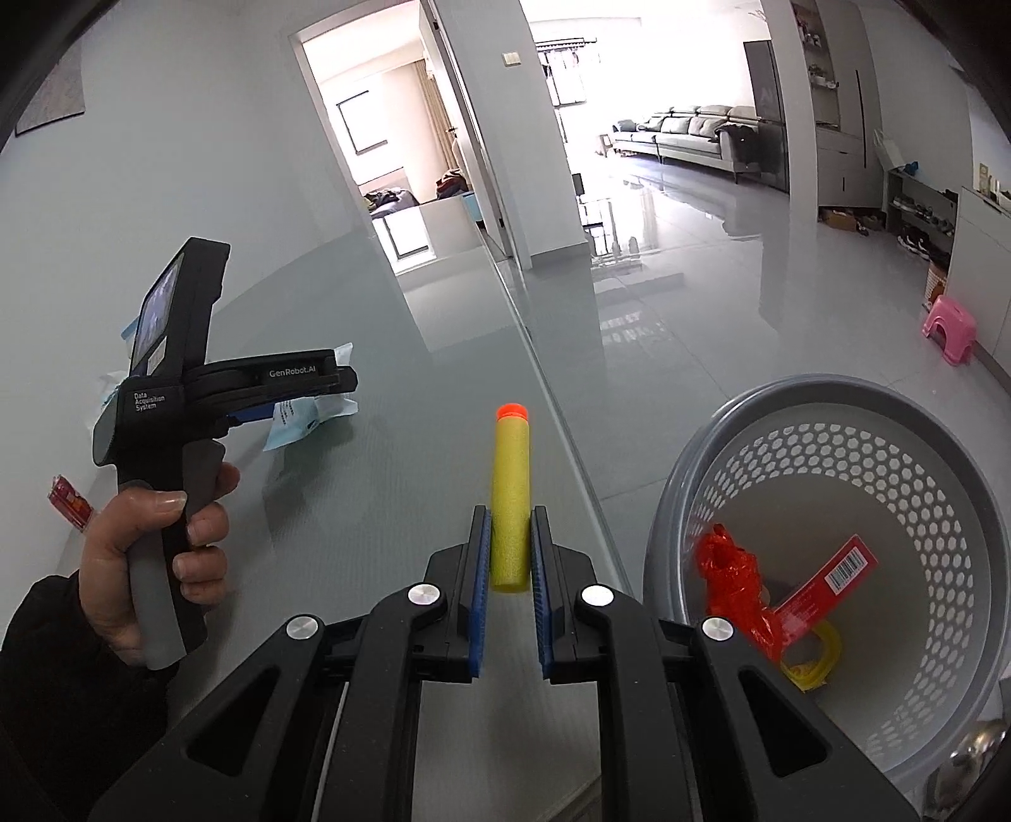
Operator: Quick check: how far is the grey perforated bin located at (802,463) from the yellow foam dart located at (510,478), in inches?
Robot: 10 inches
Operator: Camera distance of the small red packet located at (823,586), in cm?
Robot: 21 centimetres
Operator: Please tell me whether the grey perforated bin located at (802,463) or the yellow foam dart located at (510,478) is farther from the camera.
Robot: The grey perforated bin
